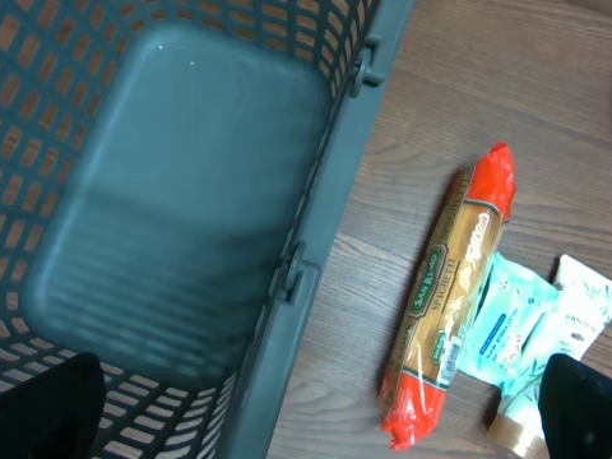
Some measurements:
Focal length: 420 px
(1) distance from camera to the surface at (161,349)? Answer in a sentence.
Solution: The distance between the camera and the surface at (161,349) comes out to 41.3 centimeters.
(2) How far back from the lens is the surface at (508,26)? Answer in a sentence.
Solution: The surface at (508,26) has a depth from the camera of 50.2 centimeters.
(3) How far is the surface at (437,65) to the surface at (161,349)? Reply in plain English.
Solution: Straight-line distance, the surface at (437,65) to the surface at (161,349): 44.4 centimeters.
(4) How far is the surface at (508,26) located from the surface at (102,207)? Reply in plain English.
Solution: Straight-line distance, the surface at (508,26) to the surface at (102,207): 51.9 centimeters.
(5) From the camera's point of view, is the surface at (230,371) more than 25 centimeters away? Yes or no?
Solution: Yes.
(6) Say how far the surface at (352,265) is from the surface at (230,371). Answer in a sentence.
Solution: The direct distance between the surface at (352,265) and the surface at (230,371) works out to 16.6 centimeters.
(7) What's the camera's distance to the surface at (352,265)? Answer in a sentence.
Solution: Along the camera's viewing axis, the surface at (352,265) is 45.2 centimeters out.
